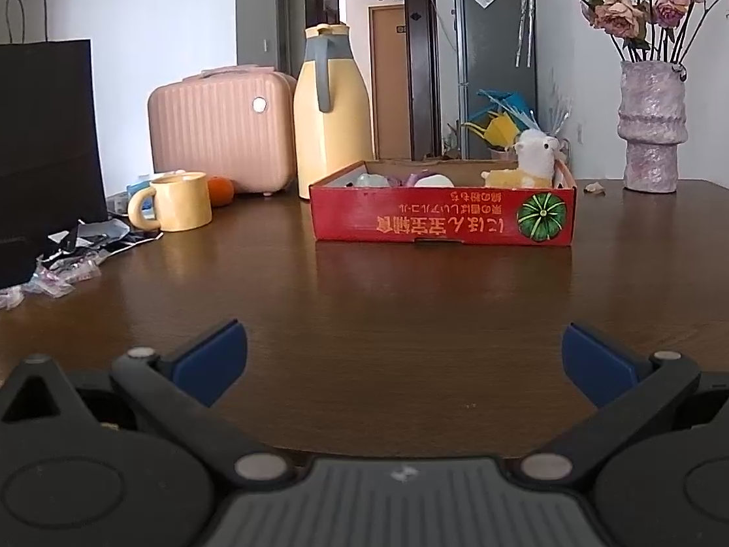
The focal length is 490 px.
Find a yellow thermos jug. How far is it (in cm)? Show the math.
Position in the image: (330, 104)
Opposite edges: (294, 112), (369, 107)
Apparent size = sqrt((369 - 294)**2 + (112 - 107)**2) = 75 px
Physical size ~ 13.5 cm
Distance from the camera = focal length * physical size / apparent size = 490 * 13.5 / 75 = 88.2 cm
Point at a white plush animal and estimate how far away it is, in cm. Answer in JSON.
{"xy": [534, 172], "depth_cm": 71.2}
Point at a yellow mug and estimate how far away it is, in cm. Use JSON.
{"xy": [181, 196], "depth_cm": 69.3}
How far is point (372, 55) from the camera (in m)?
5.233
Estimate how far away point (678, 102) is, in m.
0.767
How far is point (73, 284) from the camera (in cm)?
47.4
